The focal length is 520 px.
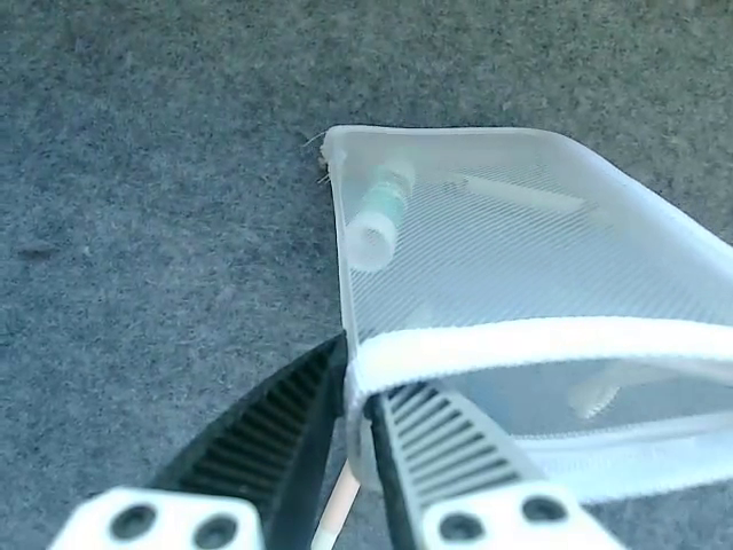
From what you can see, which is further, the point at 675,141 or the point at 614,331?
the point at 675,141

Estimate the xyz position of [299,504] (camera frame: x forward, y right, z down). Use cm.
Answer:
(9.1, -1.2, 4.0)

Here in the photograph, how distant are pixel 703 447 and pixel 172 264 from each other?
0.258 metres

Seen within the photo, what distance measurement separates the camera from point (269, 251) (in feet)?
0.952

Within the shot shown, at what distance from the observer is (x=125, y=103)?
0.983 feet

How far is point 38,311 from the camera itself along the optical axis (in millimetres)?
287

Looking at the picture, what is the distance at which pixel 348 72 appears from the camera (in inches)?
11.84

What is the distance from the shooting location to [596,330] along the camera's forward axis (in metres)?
0.096

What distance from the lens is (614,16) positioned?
0.995ft

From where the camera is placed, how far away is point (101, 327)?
287mm

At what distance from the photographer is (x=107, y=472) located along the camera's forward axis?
27.9cm

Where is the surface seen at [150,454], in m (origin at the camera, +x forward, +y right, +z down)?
(0.280, -0.116, 0.096)

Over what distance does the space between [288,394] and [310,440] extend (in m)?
0.013

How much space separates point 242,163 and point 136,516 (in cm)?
24.5

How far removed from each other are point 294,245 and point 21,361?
0.163 m

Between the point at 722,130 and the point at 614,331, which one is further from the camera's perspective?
the point at 722,130

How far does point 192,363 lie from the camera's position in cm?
28.4

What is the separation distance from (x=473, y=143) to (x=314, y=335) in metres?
0.139

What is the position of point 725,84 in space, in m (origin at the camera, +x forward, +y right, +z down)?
(0.299, 0.209, -0.112)

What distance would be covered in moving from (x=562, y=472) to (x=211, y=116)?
26.5cm

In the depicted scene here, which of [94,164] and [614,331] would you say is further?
[94,164]
